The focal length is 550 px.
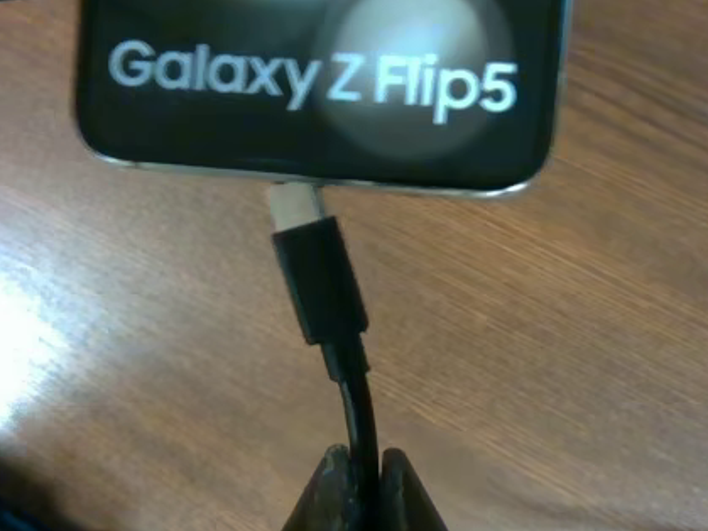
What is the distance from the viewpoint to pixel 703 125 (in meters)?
0.265

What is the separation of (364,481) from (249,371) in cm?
21.6

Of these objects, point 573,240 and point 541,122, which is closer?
point 541,122

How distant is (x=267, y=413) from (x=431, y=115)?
241 millimetres

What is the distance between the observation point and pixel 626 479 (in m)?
0.253

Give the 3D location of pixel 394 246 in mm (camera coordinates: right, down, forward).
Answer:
(21, -10, 287)

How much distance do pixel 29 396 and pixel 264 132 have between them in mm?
307

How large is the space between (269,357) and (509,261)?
13.4 cm

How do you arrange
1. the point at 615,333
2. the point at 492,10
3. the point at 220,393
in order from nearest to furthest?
the point at 492,10 → the point at 615,333 → the point at 220,393

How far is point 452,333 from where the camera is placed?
27.6cm

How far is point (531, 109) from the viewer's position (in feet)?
0.246

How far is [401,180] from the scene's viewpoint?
77mm

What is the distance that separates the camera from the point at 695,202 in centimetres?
26.2

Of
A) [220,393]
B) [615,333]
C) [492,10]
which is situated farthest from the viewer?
[220,393]

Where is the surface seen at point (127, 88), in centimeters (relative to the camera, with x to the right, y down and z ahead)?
(-3.3, -2.6, 8.3)

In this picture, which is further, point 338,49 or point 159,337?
point 159,337

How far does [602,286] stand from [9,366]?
0.329 metres

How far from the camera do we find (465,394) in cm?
27.2

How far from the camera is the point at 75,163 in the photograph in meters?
0.327

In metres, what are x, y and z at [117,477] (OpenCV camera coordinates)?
(-0.129, 0.116, 0.300)

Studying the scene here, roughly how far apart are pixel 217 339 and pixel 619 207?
0.219m

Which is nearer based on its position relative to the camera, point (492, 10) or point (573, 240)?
point (492, 10)

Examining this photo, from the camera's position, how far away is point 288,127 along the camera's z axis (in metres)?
0.078
